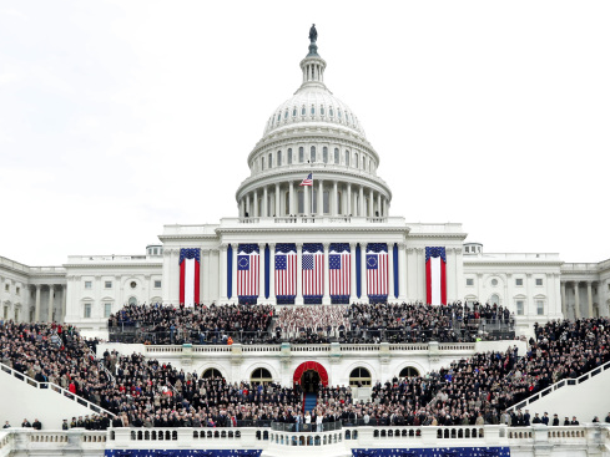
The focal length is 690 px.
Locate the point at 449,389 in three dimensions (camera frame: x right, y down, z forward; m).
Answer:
(8.08, 9.00, 38.74)

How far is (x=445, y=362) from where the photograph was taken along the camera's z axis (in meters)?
47.9

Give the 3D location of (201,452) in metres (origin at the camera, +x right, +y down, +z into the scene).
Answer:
(-4.68, 10.16, 31.28)

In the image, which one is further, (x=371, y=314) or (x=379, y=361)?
(x=371, y=314)

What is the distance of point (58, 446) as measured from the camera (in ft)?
104

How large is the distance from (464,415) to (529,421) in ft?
11.3

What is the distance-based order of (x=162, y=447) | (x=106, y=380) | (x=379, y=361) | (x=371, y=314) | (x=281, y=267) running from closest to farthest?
(x=162, y=447) < (x=106, y=380) < (x=379, y=361) < (x=371, y=314) < (x=281, y=267)

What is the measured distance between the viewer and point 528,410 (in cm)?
3548

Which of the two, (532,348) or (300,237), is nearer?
(532,348)

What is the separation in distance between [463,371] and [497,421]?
31.2 ft

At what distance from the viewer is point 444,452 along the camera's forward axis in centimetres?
3130

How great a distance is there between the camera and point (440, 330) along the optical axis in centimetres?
5011

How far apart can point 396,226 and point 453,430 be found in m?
46.7

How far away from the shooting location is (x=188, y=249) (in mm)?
79216

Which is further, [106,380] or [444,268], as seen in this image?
[444,268]

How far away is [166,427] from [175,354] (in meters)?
16.6

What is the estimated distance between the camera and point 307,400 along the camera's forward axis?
42622mm

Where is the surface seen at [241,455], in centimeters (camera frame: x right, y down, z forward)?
(-286, 1020, 3106)

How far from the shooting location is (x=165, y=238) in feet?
260

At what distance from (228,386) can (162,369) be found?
14.9 feet

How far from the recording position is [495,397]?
36788 millimetres

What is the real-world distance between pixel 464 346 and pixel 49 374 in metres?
27.2

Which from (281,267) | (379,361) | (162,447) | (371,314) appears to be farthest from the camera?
(281,267)
